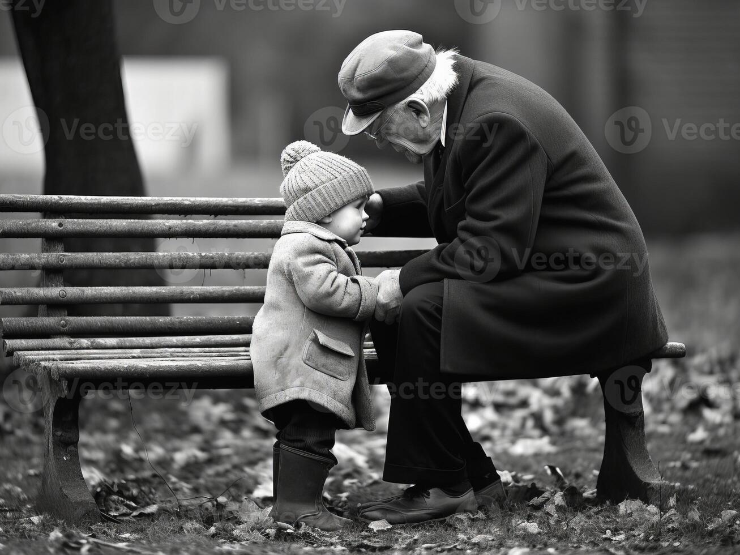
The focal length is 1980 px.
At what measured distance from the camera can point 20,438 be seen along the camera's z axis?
372 inches

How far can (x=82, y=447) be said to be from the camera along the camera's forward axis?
9216 millimetres

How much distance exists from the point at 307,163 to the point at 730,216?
581 inches

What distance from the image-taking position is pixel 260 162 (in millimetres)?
31700

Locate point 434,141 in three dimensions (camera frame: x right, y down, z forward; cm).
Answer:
(22, -47, 684)

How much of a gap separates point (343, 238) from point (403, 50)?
656 millimetres

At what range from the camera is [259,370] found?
628cm

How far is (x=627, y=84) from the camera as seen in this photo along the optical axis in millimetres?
19645

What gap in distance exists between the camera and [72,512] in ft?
20.7

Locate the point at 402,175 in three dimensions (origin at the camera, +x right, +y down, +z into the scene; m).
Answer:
(0.46, -1.41, 27.45)

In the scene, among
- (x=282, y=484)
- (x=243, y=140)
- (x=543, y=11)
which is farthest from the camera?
(x=243, y=140)

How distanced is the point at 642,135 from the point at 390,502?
14.3m

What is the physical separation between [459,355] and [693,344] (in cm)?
652

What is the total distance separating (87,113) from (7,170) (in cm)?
1211

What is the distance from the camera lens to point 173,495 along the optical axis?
778cm

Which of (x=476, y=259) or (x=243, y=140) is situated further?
(x=243, y=140)

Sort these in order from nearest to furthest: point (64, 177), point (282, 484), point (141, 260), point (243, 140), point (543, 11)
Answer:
point (282, 484), point (141, 260), point (64, 177), point (543, 11), point (243, 140)

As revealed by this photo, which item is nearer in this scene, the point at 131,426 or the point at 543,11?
the point at 131,426

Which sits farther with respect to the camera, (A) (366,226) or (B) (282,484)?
(A) (366,226)

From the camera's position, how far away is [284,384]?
6210 mm

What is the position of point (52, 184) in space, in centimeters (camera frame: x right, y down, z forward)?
(-160, -47, 993)

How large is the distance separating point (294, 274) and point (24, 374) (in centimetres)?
433

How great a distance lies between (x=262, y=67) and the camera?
112 ft
